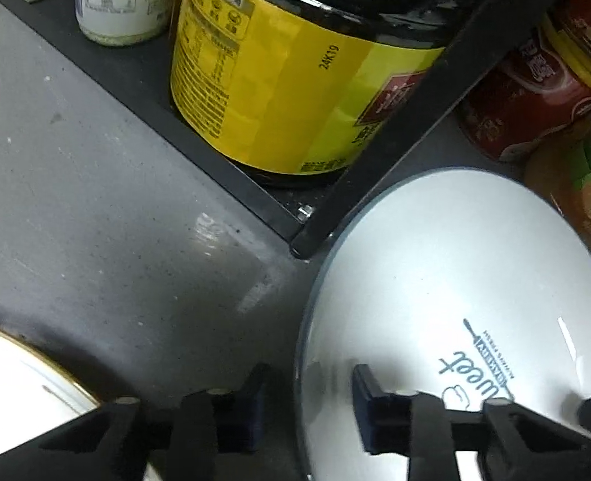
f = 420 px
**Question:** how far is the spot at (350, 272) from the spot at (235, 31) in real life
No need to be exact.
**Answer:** 94 millimetres.

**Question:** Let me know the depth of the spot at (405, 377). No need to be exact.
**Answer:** 173 millimetres.

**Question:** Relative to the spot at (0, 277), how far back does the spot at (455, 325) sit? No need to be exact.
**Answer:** 48 millimetres.

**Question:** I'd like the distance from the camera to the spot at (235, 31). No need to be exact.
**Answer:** 109 millimetres.

